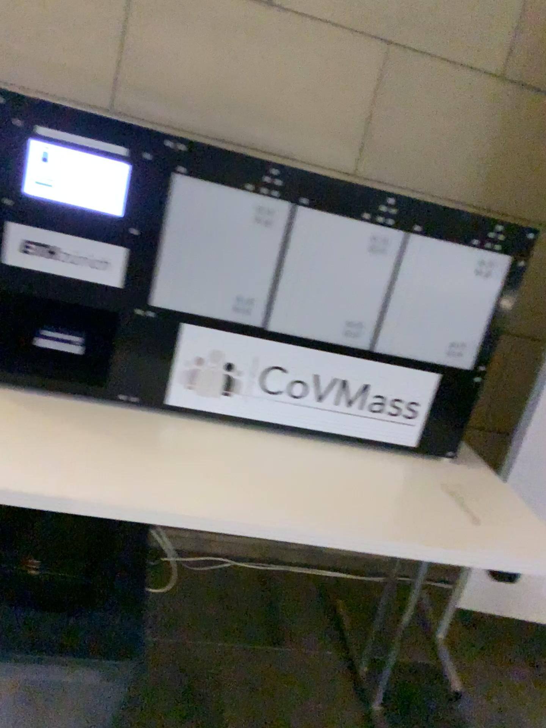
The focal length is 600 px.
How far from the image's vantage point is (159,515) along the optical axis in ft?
2.88

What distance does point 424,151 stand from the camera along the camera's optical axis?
1.93 metres

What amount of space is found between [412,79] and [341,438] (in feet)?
3.99

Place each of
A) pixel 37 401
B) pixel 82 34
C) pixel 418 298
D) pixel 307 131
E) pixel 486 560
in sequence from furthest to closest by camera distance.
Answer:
pixel 307 131, pixel 82 34, pixel 418 298, pixel 37 401, pixel 486 560

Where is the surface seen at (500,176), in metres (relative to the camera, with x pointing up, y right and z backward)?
(0.60, 0.76, -2.00)

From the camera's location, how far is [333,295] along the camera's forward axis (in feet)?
3.84

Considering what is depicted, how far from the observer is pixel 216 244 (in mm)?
1108

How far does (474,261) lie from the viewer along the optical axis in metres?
1.19

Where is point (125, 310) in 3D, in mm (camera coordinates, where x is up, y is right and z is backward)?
(86, -273, -1118)

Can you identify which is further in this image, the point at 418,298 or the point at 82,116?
the point at 418,298

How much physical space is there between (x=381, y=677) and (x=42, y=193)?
1.48 m

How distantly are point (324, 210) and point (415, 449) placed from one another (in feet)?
1.86

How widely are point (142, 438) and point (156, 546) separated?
95 cm

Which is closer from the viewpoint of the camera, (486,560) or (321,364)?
(486,560)

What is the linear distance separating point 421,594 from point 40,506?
1397 mm

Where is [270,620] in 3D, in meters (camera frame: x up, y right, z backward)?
(-0.76, -0.01, -1.74)

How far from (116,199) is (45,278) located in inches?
7.6

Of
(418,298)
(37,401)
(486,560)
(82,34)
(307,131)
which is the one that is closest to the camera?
(486,560)

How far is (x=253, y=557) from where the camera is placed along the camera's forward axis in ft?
6.44

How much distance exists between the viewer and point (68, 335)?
1.17m

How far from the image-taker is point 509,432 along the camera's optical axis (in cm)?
210

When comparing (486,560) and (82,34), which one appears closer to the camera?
(486,560)

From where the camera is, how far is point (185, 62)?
5.74ft
